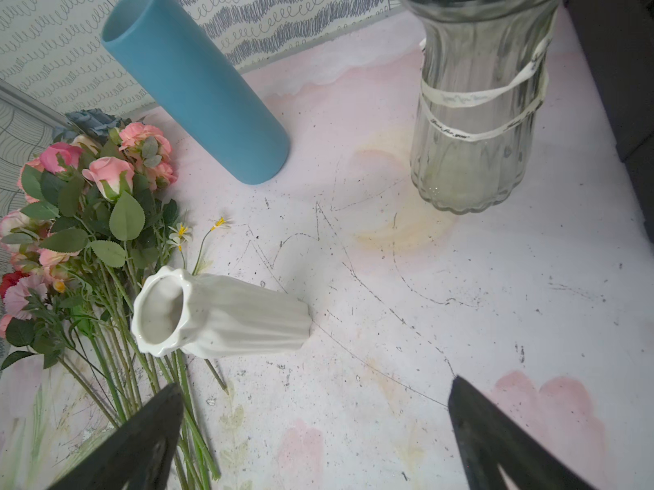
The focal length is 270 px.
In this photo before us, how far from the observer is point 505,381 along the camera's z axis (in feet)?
0.807

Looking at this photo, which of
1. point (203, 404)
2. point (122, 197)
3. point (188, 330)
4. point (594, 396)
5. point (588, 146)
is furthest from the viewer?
point (122, 197)

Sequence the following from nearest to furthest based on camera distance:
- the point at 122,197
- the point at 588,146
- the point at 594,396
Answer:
1. the point at 594,396
2. the point at 588,146
3. the point at 122,197

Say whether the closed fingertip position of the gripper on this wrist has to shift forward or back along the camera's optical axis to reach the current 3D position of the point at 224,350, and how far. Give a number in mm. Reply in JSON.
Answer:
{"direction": "forward", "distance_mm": 99}

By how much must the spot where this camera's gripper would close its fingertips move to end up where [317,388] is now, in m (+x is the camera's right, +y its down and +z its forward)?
(-0.006, 0.094, 0.201)

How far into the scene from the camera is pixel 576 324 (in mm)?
241

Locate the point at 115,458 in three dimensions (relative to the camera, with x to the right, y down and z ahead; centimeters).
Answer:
(-5.0, 4.7, 6.3)

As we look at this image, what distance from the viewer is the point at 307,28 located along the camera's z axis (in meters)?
0.454

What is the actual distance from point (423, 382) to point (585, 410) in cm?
11.6

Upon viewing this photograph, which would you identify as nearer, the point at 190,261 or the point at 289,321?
the point at 289,321

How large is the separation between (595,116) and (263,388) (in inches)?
16.99

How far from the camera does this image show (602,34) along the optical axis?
258 millimetres

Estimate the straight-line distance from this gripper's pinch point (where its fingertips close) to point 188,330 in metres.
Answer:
0.101

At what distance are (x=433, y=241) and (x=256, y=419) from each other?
0.885 feet

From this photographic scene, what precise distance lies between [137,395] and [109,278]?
16.1 centimetres

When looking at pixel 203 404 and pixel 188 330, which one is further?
pixel 203 404

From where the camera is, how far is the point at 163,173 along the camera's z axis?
0.453 m

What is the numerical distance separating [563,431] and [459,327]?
0.095m

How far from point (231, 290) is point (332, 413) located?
6.80 inches

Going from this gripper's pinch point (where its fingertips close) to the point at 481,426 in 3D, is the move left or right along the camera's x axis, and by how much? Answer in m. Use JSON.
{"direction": "right", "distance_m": 0.049}

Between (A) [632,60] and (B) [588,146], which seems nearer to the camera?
(A) [632,60]

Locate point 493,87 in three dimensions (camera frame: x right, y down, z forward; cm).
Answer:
(9.4, -8.3, 15.9)

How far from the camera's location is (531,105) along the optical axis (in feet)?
0.591

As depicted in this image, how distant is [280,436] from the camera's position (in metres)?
0.297

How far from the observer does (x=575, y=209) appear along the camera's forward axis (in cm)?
26.3

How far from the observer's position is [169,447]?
3.37 inches

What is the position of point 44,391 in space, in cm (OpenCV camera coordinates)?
(-48.5, 23.5, 44.8)
